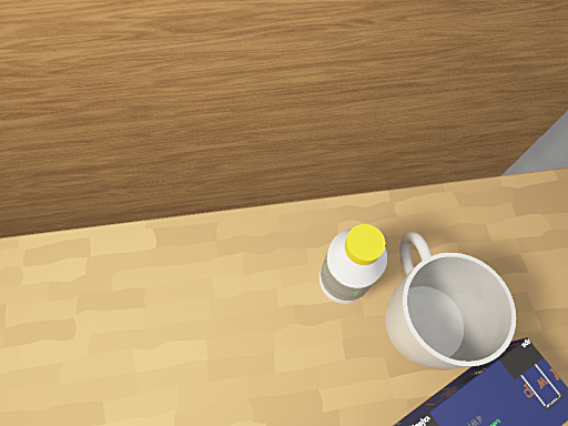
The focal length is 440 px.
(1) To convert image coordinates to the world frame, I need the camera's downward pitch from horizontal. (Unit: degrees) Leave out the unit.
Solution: 67
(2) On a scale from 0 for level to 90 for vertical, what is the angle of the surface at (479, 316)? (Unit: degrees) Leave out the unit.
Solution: 85
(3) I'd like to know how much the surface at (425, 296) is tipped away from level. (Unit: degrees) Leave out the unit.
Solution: 0
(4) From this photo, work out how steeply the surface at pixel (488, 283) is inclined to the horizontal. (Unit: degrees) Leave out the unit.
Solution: 89
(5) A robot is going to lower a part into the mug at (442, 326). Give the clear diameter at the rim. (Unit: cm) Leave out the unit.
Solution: 8.4
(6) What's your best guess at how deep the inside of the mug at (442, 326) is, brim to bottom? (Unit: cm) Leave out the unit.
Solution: 8.1
